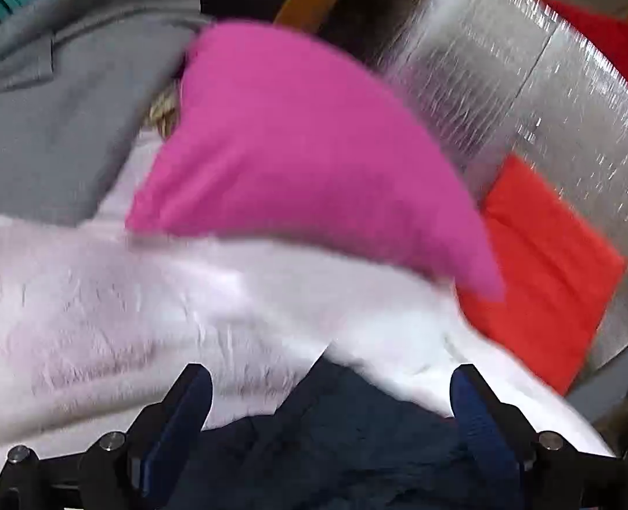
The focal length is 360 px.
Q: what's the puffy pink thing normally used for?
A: it's a pillow, used for resting your head or leaning on.
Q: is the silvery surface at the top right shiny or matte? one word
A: shiny
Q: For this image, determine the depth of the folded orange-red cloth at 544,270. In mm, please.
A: About 584 millimetres from the camera.
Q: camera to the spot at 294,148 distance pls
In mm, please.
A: Depth: 244 millimetres.
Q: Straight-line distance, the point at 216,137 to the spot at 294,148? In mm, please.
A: About 56 millimetres apart.
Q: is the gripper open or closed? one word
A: open
